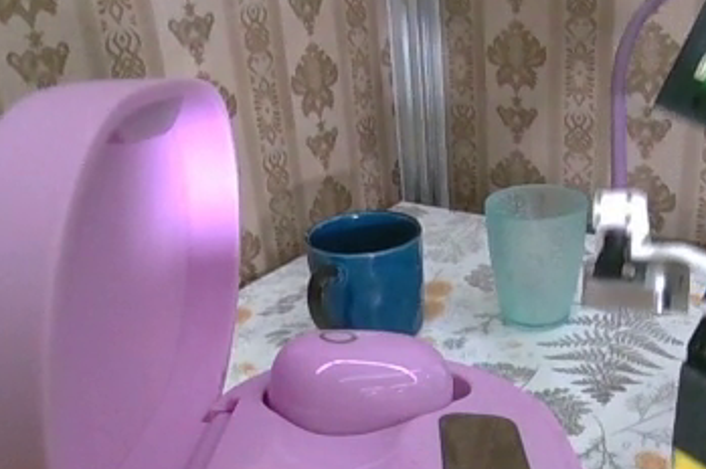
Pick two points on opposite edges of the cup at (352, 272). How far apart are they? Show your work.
Physical size ≈ 8.5 cm
Endpoints: (310, 272), (421, 272)
Apparent size = 421 − 310 = 111 px
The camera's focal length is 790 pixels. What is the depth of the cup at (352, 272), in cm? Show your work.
Distance = focal length × physical size / apparent size = 790 × 8.5 / 111 = 60.5 cm
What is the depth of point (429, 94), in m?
0.883
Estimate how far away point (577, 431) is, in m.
0.499
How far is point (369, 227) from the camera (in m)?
0.639
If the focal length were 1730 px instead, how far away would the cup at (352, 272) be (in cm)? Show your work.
Distance = focal length × physical size / apparent size = 1730 × 8.5 / 111 = 132.5 cm
